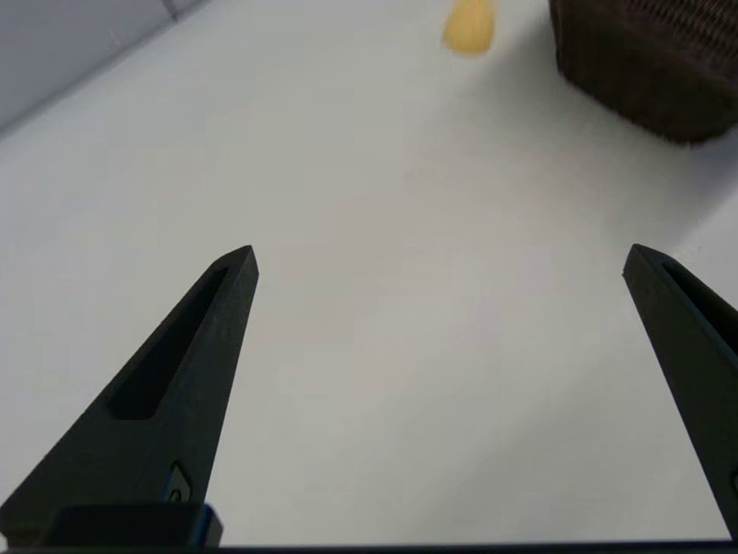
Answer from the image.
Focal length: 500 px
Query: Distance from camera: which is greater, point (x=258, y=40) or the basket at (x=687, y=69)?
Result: point (x=258, y=40)
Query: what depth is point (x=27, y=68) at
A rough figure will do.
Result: about 416 mm
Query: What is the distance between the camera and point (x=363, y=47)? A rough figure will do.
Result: about 433 mm
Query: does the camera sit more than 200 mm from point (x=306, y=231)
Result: yes
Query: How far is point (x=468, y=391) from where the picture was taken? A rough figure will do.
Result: about 341 mm
